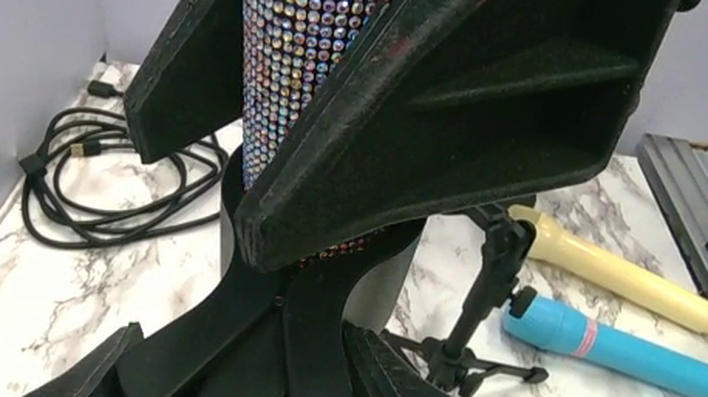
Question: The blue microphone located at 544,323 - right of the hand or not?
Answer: Yes

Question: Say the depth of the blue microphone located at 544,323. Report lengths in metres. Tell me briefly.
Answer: 0.52m from the camera.

